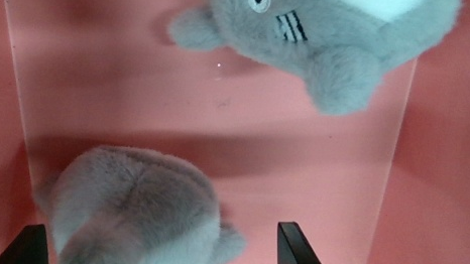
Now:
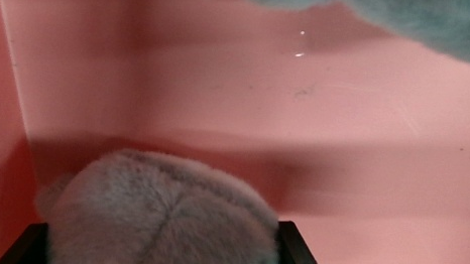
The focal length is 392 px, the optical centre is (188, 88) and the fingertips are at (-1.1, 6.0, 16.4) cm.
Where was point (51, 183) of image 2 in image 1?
[45, 179]
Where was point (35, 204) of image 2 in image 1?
[33, 196]
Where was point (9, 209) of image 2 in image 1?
[13, 199]
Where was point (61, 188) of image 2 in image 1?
[53, 181]
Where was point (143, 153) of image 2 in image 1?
[114, 147]
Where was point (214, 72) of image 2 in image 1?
[162, 92]
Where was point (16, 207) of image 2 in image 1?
[19, 198]
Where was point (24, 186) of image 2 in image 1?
[23, 183]
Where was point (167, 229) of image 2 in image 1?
[135, 190]
